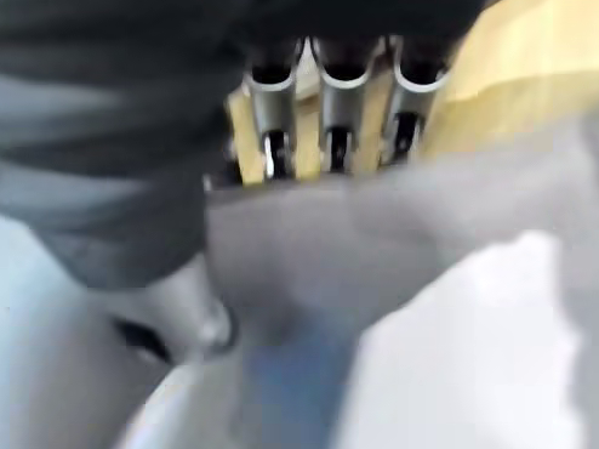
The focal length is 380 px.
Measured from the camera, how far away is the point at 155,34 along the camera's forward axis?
0.049 m

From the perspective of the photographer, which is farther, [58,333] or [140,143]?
[58,333]

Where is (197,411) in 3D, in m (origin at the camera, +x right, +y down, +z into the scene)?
(-0.027, 0.050, 0.102)

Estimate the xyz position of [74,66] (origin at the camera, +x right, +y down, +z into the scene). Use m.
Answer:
(-0.028, -0.020, 0.048)

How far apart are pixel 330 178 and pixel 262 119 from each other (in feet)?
0.120

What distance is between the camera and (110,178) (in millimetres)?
62

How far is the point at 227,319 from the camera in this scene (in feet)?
0.366

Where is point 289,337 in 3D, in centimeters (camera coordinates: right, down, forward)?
(-0.3, 3.6, 11.9)

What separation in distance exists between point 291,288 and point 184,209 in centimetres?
5.8

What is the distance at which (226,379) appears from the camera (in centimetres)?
10.9

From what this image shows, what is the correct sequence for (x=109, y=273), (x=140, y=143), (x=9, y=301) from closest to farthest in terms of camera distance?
(x=140, y=143)
(x=109, y=273)
(x=9, y=301)

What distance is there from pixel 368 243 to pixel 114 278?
7.7 centimetres

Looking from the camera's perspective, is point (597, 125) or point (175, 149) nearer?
point (175, 149)

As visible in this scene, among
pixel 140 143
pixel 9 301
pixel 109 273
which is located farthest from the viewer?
pixel 9 301

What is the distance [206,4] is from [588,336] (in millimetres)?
119

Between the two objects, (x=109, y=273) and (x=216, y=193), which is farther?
(x=216, y=193)

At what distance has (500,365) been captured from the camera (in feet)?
0.351

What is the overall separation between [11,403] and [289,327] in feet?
0.246

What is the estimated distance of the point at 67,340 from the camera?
10.6cm

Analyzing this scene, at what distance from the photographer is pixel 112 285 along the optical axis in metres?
0.085

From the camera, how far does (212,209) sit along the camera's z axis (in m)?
0.122

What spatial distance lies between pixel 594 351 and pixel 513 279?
1.03 inches

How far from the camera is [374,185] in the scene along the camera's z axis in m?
0.128
